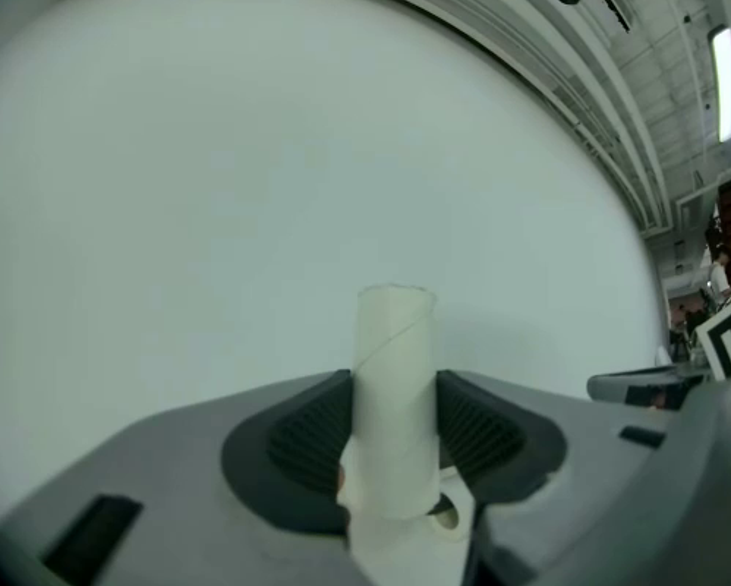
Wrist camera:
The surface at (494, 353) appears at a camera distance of 314mm.
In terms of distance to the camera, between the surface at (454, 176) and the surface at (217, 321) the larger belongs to the surface at (454, 176).
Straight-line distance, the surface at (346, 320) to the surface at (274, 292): 85mm.
